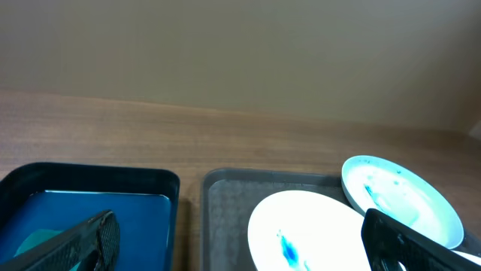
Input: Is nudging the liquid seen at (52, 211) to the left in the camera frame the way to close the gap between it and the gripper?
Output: no
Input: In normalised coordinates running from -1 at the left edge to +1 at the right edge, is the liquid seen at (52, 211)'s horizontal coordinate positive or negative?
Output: negative
